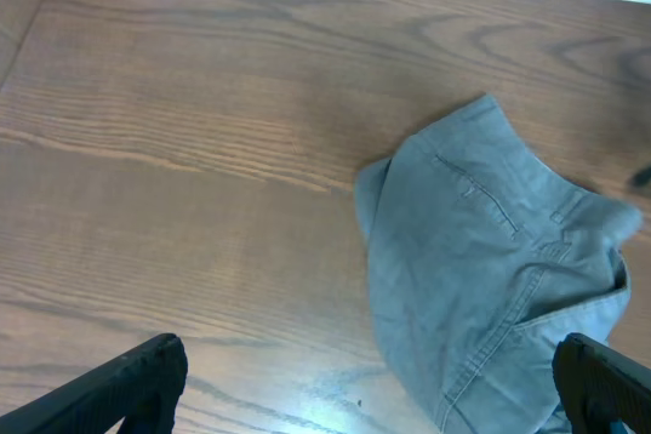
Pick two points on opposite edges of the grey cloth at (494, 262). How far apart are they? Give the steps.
Physical span ~ 29.8 cm
Opposite edges: (402, 382), (560, 178)
Span in pixels = sqrt((560 - 402)**2 + (382 - 178)**2) = 258 px
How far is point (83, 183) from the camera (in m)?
0.481
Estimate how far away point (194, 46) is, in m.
0.533
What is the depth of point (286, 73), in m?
0.523
